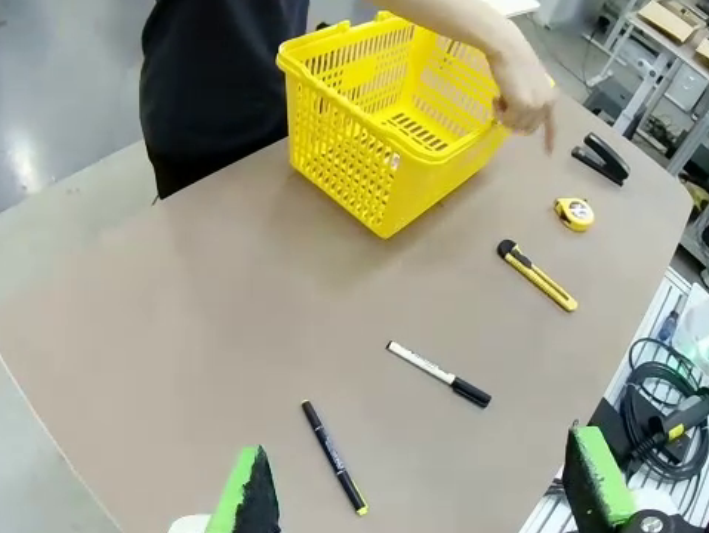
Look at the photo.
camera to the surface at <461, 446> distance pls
about 564 millimeters

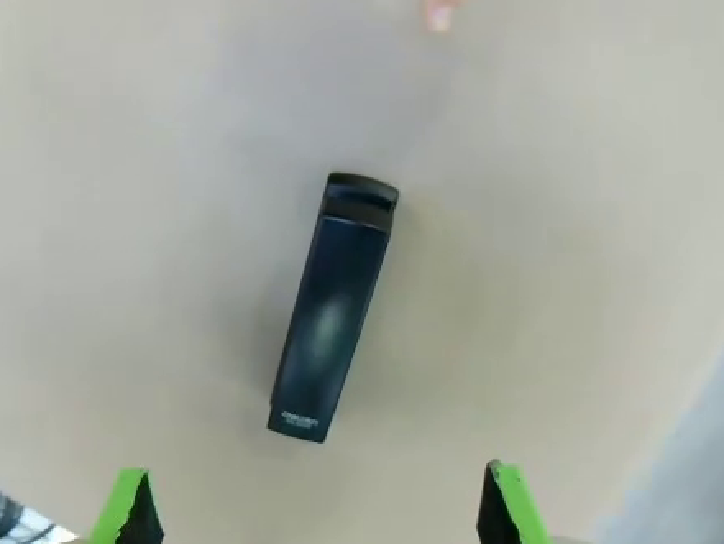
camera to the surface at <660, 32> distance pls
about 248 millimeters

